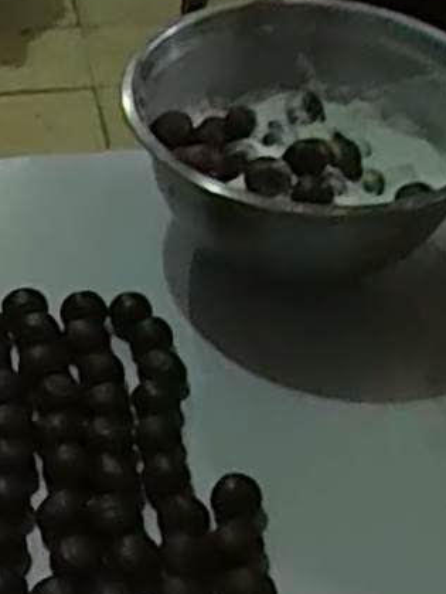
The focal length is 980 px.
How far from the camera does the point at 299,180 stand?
82.2cm

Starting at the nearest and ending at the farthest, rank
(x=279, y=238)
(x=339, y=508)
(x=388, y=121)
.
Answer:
(x=339, y=508) < (x=279, y=238) < (x=388, y=121)

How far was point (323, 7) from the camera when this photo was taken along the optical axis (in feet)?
3.194

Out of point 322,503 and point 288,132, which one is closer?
point 322,503

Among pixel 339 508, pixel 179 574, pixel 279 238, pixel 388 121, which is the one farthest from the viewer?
pixel 388 121

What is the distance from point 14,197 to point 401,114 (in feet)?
1.214

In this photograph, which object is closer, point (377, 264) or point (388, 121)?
point (377, 264)

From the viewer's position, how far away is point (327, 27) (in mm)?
979

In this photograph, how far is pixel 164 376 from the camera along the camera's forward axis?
2.461 feet

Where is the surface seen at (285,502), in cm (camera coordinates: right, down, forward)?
(4.4, 14.4, 68.4)

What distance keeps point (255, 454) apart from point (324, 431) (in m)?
0.061

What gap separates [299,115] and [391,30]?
0.120 meters

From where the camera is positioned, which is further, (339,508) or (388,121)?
(388,121)

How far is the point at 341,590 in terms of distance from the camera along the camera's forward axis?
2.106 ft

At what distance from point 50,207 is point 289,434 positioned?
310 mm

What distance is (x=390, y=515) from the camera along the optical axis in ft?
2.273

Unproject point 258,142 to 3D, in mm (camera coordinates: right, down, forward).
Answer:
(30, -132, 877)

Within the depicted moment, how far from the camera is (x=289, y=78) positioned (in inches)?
38.78

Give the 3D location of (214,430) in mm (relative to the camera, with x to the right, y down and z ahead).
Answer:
(-6, 98, 719)

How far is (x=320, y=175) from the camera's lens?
829 mm

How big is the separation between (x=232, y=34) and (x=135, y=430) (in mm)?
415

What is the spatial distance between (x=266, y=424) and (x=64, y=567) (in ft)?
0.645

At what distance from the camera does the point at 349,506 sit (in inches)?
27.17
